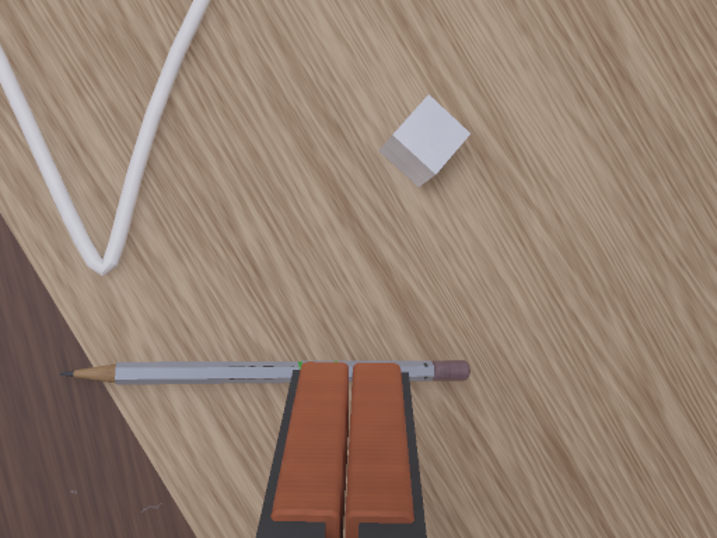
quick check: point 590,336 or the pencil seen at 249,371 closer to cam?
The pencil seen at 249,371.
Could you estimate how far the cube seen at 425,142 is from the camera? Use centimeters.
~24.6 cm.
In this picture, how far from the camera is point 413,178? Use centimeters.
~26.3 cm.
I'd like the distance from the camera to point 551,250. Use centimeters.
~27.6 cm.
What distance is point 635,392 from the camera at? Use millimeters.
~277 mm.
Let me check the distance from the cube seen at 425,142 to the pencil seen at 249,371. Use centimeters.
~10.2 cm.
